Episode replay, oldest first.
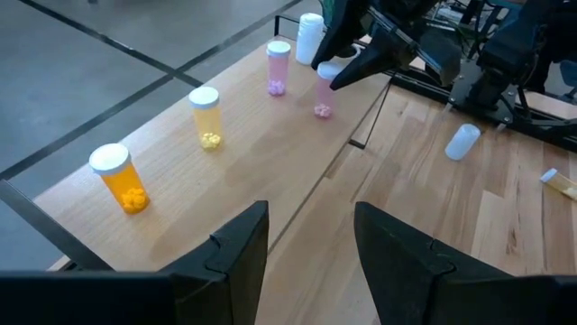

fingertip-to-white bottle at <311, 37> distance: 0.344 metres
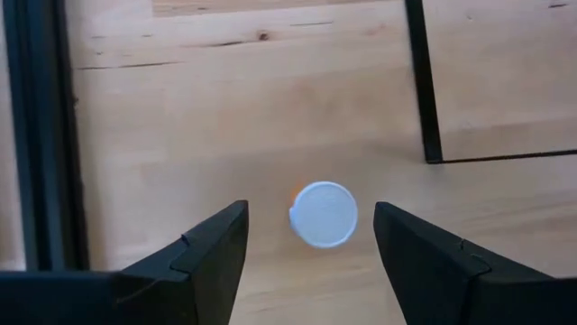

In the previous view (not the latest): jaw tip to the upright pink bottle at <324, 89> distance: 0.269 metres
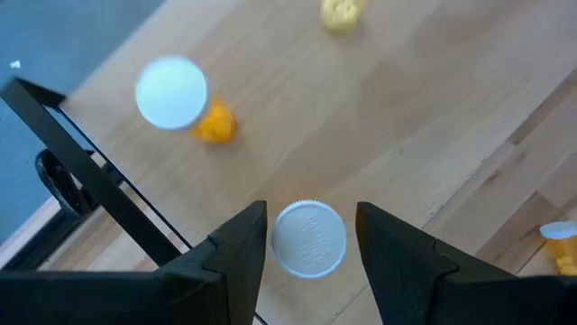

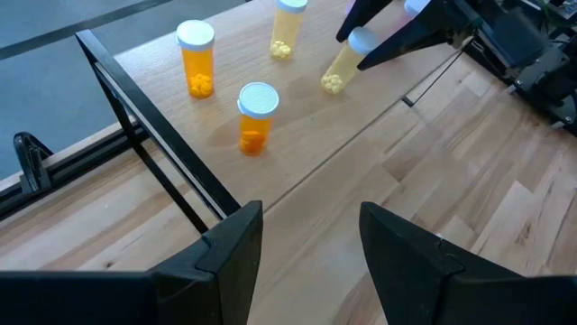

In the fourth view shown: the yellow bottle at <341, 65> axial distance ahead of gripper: 0.180 metres
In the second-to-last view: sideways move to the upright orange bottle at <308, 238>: Left by 0.004 metres
